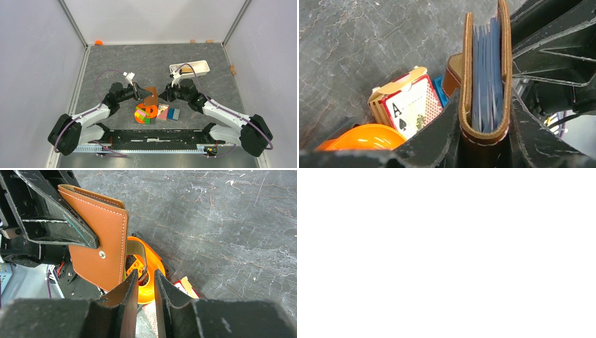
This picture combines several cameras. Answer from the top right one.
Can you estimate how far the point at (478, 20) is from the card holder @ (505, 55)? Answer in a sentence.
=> I get 35.3 cm.
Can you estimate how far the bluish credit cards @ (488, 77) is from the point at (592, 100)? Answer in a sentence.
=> I get 39.4 cm.
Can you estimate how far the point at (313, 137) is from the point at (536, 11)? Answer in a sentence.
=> I get 19.2 cm.
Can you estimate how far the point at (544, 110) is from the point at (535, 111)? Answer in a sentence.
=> I get 1.6 cm.
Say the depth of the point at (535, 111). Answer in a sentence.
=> It's roughly 51.2 cm from the lens.
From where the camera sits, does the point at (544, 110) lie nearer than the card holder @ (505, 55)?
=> nope
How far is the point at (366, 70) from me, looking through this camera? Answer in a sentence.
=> That's 29.5 cm.
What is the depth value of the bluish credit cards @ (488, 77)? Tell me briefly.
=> Looks like 10.5 cm.
